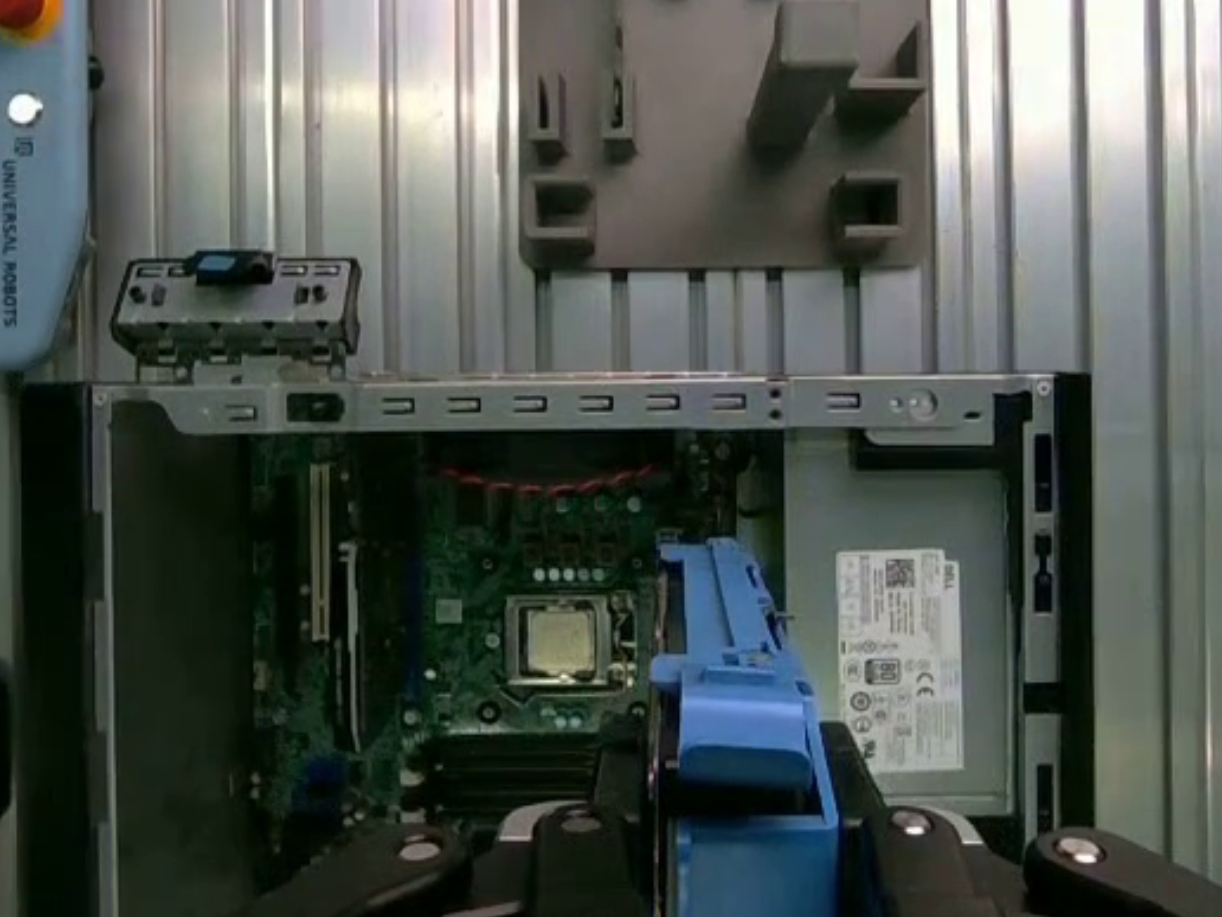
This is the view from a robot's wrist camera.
To touch the white sticker at pixel x=898, y=595, would the camera have to travel farther than the blue bracket at pixel x=756, y=873 is from it?
a) yes
b) no
a)
Suppose a radar at the camera lens pinged once. Would the echo off the white sticker at pixel x=898, y=595 arrive after the echo off the blue bracket at pixel x=756, y=873?
a) yes
b) no
a)
